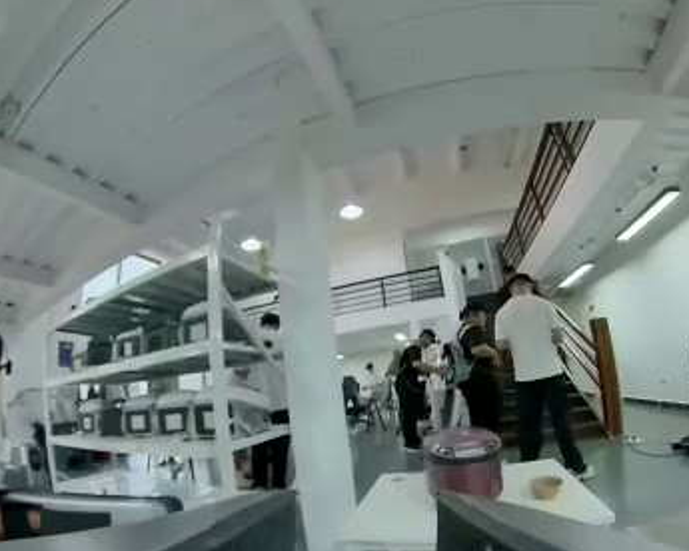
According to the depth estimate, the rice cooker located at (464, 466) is 69 centimeters from the camera.
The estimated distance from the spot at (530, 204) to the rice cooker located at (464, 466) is 500 centimeters.
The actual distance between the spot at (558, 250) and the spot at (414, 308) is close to 398 centimeters.
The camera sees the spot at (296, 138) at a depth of 194 centimeters.
